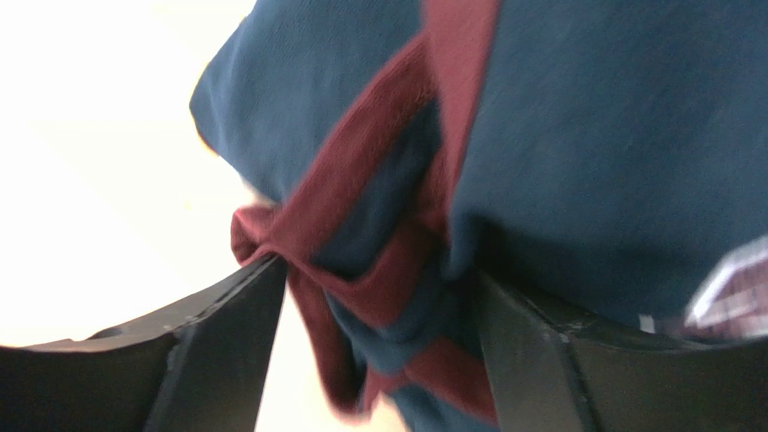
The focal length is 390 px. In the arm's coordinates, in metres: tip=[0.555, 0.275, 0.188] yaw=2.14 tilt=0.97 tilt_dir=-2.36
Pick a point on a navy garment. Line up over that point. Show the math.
Navy garment: pixel (609, 197)
Where the gripper would land: (377, 259)
Gap right in the picture ≈ 0.068 m
Gap up in the picture ≈ 0.017 m
Picture right, in the arm's axes = (cos(yaw), sin(yaw)) = (cos(2.14), sin(2.14)) = (-0.539, 0.842)
Picture up, in the arm's axes = (-sin(yaw), cos(yaw)) = (-0.842, -0.539)
Move = gap right · picture right + gap up · picture up = 0.068 · (-0.539, 0.842) + 0.017 · (-0.842, -0.539) = (-0.051, 0.048) m
Target = tip + move = (0.555, 0.275) + (-0.051, 0.048) = (0.504, 0.323) m
Length of the move = √((-0.051)² + 0.048²) = 0.070 m
Already lined up (within 0.02 m)? 0.070 ≥ 0.02, so no
